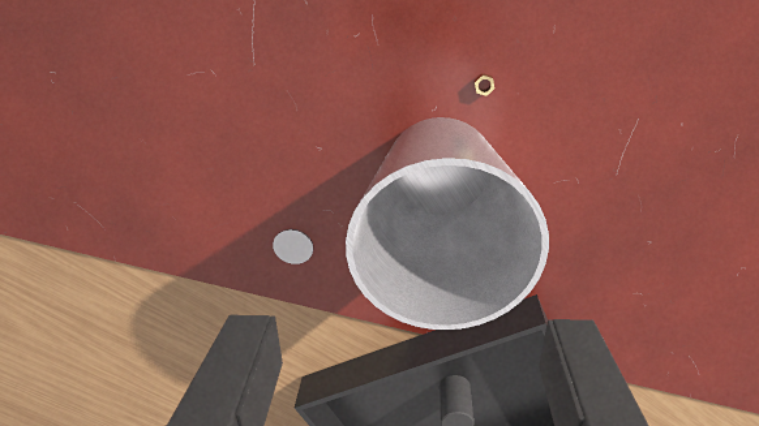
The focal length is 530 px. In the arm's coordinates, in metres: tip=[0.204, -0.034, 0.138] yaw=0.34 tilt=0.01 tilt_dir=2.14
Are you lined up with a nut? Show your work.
Nut: pixel (487, 90)
Spot straight below the gripper: (414, 168)
Gap right in the picture ≈ 0.038 m
Gap up in the picture ≈ 0.008 m
Picture right, in the arm's axes = (cos(yaw), sin(yaw)) = (cos(0.34), sin(0.34)) = (0.943, 0.333)
Picture up, in the arm's axes = (-sin(yaw), cos(yaw)) = (-0.333, 0.943)
Move = gap right · picture right + gap up · picture up = 0.038 · (0.943, 0.333) + 0.008 · (-0.333, 0.943) = (0.033, 0.020) m
Target = tip + move = (0.204, -0.034) + (0.033, 0.020) = (0.237, -0.014) m
Length of the move = √(0.033² + 0.020²) = 0.039 m
Lined up (within 0.02 m)? 0.039 ≥ 0.02, so no
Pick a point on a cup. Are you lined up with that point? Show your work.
Cup: pixel (446, 231)
Spot straight below the gripper: (414, 168)
Gap right in the picture ≈ 0.019 m
Gap up in the picture ≈ -0.069 m
Picture right, in the arm's axes = (cos(yaw), sin(yaw)) = (cos(0.34), sin(0.34)) = (0.943, 0.333)
Picture up, in the arm's axes = (-sin(yaw), cos(yaw)) = (-0.333, 0.943)
Move = gap right · picture right + gap up · picture up = 0.019 · (0.943, 0.333) + (-0.069) · (-0.333, 0.943) = (0.041, -0.059) m
Target = tip + move = (0.204, -0.034) + (0.041, -0.059) = (0.245, -0.093) m
Length of the move = √(0.041² + (-0.059)²) = 0.072 m
Lined up (within 0.02 m)? 0.072 ≥ 0.02, so no
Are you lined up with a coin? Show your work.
Coin: pixel (292, 246)
Spot straight below the gripper: (414, 168)
Gap right in the picture ≈ -0.075 m
Gap up in the picture ≈ -0.093 m
Picture right, in the arm's axes = (cos(yaw), sin(yaw)) = (cos(0.34), sin(0.34)) = (0.943, 0.333)
Picture up, in the arm's axes = (-sin(yaw), cos(yaw)) = (-0.333, 0.943)
Move = gap right · picture right + gap up · picture up = -0.075 · (0.943, 0.333) + (-0.093) · (-0.333, 0.943) = (-0.040, -0.113) m
Target = tip + move = (0.204, -0.034) + (-0.040, -0.113) = (0.164, -0.147) m
Length of the move = √((-0.040)² + (-0.113)²) = 0.120 m
Lined up (within 0.02 m)? 0.120 ≥ 0.02, so no
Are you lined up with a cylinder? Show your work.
Cylinder: pixel (455, 405)
Spot straight below the gripper: (414, 168)
Gap right in the picture ≈ 0.030 m
Gap up in the picture ≈ -0.202 m
Picture right, in the arm's axes = (cos(yaw), sin(yaw)) = (cos(0.34), sin(0.34)) = (0.943, 0.333)
Picture up, in the arm's axes = (-sin(yaw), cos(yaw)) = (-0.333, 0.943)
Move = gap right · picture right + gap up · picture up = 0.030 · (0.943, 0.333) + (-0.202) · (-0.333, 0.943) = (0.096, -0.180) m
Target = tip + move = (0.204, -0.034) + (0.096, -0.180) = (0.300, -0.214) m
Length of the move = √(0.096² + (-0.180)²) = 0.204 m
Lined up (within 0.02 m)? 0.204 ≥ 0.02, so no
